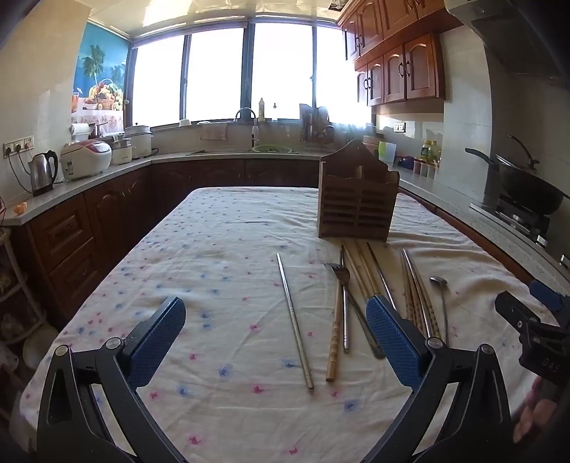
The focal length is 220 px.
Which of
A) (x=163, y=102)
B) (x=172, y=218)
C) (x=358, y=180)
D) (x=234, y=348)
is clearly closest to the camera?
(x=234, y=348)

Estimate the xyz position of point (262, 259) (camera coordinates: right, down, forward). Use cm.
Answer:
(-1.8, 3.9, 33.3)

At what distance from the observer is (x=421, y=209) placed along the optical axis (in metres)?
0.609

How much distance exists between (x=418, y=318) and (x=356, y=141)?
33.8 cm

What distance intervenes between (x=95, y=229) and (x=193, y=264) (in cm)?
95.6

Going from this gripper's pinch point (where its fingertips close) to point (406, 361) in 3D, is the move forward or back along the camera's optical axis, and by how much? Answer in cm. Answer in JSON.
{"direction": "back", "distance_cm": 7.0}

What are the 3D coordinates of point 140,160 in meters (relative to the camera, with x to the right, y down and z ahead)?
(-1.063, -0.587, 1.448)

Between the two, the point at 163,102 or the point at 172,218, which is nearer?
the point at 172,218

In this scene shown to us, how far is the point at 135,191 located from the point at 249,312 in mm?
1386

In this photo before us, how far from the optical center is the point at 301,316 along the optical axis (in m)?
0.228

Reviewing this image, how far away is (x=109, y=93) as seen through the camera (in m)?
1.360

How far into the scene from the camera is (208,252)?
0.344 m

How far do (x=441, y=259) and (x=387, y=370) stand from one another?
289 millimetres

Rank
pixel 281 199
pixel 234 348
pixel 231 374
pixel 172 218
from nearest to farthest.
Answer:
pixel 231 374, pixel 234 348, pixel 172 218, pixel 281 199

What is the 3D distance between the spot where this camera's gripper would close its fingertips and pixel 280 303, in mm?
125

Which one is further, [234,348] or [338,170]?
[338,170]

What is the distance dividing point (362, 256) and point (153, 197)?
158.8 centimetres

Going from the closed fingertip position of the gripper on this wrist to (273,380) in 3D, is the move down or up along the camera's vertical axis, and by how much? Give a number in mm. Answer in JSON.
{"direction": "down", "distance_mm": 88}

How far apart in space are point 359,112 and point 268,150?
3.596ft

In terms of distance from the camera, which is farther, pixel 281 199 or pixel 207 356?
pixel 281 199

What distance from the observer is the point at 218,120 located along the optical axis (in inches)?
75.69

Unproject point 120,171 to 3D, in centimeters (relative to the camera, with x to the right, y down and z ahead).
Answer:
(-91.2, -36.9, 103.3)

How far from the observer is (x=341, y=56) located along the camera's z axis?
162.5cm

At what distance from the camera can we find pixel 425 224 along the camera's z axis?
487 millimetres

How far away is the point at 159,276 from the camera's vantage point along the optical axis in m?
0.278

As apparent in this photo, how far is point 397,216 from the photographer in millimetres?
536

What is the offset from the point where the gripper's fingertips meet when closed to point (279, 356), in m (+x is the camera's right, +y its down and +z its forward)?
(0.005, 0.077, 0.049)
